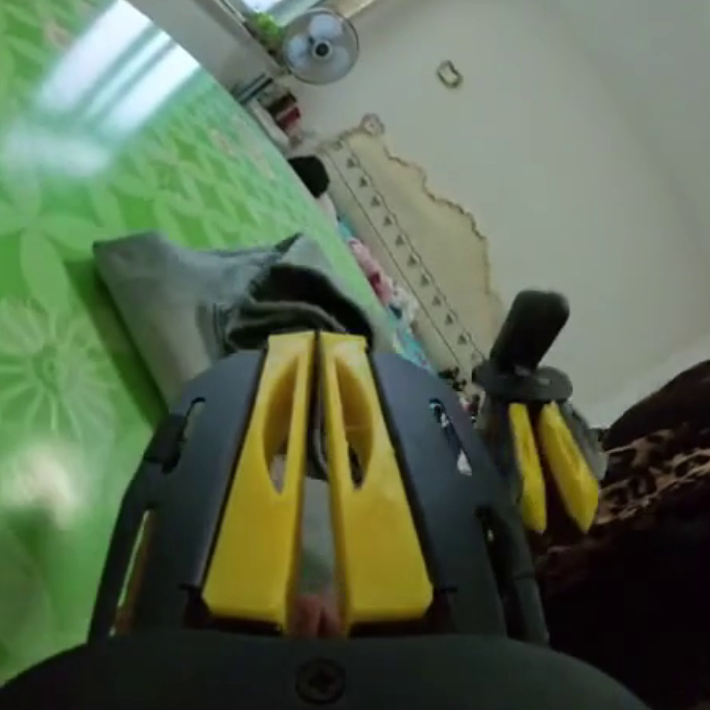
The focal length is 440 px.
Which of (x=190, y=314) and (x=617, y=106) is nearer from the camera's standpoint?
(x=190, y=314)

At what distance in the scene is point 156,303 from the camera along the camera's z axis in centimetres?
25.8

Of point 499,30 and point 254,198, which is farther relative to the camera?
point 499,30

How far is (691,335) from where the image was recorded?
327.2 centimetres

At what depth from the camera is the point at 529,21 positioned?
109.64 inches

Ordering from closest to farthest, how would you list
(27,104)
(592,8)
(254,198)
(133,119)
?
(27,104), (133,119), (254,198), (592,8)

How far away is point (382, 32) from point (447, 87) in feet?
2.237

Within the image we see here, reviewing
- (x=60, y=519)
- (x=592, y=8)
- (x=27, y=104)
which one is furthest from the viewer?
(x=592, y=8)

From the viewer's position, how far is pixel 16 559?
0.138m

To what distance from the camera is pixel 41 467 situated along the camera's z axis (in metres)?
0.171

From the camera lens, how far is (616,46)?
8.776ft

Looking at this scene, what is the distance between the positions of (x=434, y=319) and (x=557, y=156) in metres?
1.607

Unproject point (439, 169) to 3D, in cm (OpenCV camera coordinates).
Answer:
(66.5, -139.2, 319.7)

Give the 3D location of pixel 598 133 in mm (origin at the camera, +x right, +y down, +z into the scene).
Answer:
(1947, -1687, 2968)

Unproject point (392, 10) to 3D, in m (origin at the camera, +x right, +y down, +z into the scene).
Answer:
(0.370, -2.700, 2.895)

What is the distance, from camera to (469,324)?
11.371ft

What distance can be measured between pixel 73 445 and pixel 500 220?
3.477m

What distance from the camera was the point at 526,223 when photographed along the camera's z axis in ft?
10.620

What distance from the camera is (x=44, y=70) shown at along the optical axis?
0.306 m

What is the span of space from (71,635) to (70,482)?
0.240ft

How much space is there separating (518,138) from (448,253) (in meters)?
1.057

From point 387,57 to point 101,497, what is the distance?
3709 millimetres

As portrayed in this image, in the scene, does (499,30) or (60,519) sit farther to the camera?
(499,30)
